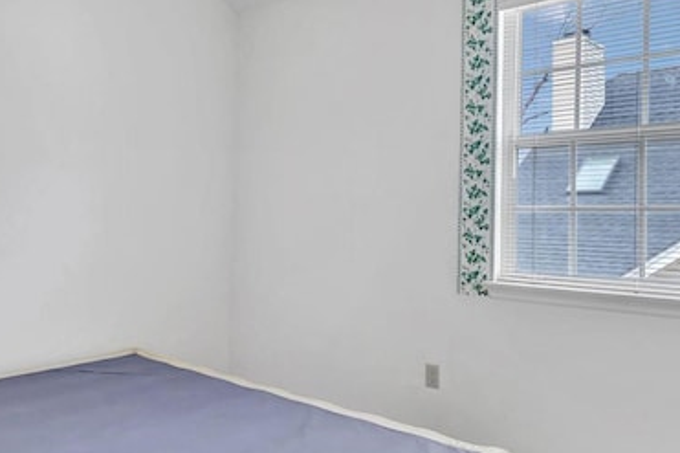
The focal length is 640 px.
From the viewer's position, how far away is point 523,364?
292cm

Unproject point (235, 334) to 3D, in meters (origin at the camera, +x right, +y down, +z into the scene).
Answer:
(-0.66, 0.68, 3.97)

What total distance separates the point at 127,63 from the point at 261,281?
149 cm

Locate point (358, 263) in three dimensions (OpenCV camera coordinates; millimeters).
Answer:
(86, 193, 3419)

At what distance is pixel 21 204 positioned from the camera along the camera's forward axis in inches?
113

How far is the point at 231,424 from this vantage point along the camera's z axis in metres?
2.30

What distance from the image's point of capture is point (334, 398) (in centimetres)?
351

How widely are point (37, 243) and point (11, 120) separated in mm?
601

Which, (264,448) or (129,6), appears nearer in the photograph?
(264,448)

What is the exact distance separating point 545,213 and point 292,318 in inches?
59.2

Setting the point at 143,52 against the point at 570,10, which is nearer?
the point at 570,10

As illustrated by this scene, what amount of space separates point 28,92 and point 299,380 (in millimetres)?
2122

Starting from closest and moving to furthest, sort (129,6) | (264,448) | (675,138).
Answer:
(264,448), (675,138), (129,6)

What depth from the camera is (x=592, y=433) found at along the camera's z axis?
2759 mm

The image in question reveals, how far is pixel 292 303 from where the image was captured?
3690 mm

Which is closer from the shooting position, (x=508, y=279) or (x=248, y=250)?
(x=508, y=279)

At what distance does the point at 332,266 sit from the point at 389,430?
1.34 meters

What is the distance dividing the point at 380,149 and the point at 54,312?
185 cm

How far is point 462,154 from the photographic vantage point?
3.07m

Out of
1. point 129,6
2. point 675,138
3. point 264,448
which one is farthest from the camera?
point 129,6

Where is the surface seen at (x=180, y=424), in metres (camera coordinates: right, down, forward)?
(-0.59, 0.72, 2.29)

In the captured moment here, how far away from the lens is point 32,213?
9.57 ft

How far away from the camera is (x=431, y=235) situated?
3.17 meters
